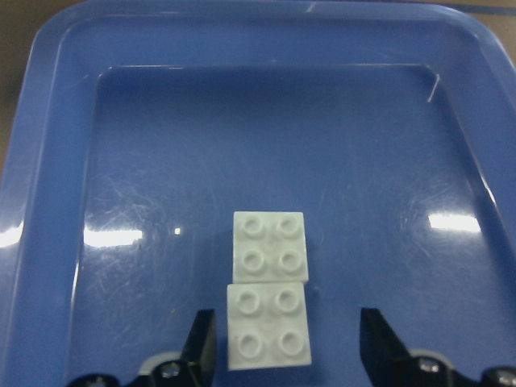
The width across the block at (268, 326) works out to 3.1 cm.
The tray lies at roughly 21.4 cm from the camera.
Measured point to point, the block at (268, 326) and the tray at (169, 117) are 12.8 cm apart.
